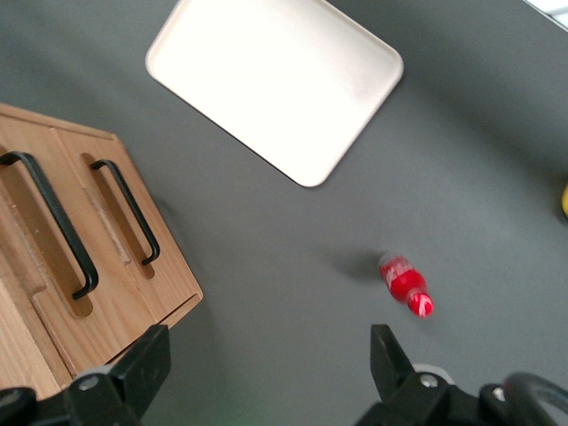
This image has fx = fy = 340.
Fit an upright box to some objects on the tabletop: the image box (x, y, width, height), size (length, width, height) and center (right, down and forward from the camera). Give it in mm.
1. red bottle: [379, 253, 55, 65]; [44, 42, 184]; [173, 94, 504] mm

